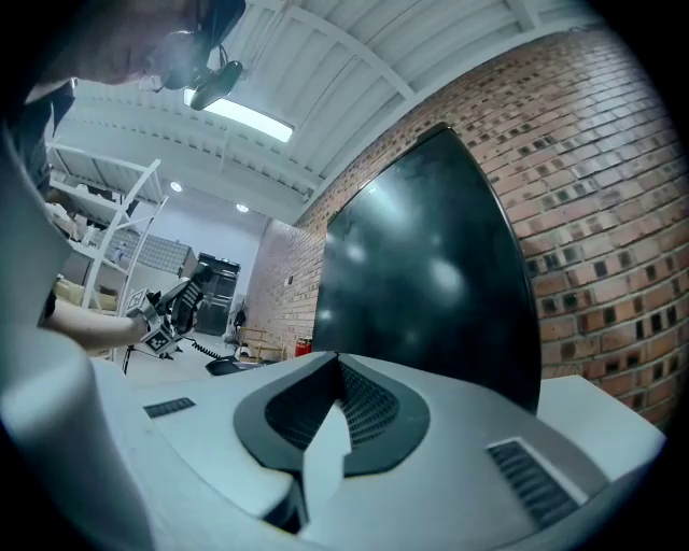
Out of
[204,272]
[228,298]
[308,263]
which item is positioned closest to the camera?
[204,272]

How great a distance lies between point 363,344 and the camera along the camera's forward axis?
234 mm

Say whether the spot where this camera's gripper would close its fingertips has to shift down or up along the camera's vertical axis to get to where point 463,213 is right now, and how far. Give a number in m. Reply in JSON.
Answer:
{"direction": "up", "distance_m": 0.122}

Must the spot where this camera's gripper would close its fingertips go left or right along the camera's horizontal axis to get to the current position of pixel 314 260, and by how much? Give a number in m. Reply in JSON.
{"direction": "left", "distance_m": 0.232}

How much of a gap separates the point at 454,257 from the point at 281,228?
11.692 ft

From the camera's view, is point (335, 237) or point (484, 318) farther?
point (335, 237)

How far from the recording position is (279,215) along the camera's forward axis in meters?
2.412

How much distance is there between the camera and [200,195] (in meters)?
3.971

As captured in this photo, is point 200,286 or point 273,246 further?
point 273,246

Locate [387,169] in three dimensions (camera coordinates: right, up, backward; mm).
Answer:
(94, 212, -296)

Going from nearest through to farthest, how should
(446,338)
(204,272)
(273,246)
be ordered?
(446,338)
(204,272)
(273,246)

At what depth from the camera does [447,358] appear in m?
0.134

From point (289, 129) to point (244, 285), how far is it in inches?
199.68

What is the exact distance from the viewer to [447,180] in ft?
0.598

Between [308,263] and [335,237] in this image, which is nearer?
[335,237]

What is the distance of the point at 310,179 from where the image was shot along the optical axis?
2.043 meters

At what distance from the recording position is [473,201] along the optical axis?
5.88 inches

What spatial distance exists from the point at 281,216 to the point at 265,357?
2.075 metres

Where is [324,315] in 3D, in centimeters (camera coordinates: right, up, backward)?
(-3.8, -9.8, -35.9)

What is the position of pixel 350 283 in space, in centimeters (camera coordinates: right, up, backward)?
(1.7, -2.1, -30.6)

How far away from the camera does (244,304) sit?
455.8 cm

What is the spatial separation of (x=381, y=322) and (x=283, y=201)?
8.080ft

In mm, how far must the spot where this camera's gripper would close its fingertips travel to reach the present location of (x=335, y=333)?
208

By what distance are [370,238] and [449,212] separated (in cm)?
14.1

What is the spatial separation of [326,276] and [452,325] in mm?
303

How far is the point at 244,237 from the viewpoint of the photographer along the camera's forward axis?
16.289 feet

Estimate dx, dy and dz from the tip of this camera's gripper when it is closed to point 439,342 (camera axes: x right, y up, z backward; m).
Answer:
(0.109, -0.020, -0.039)
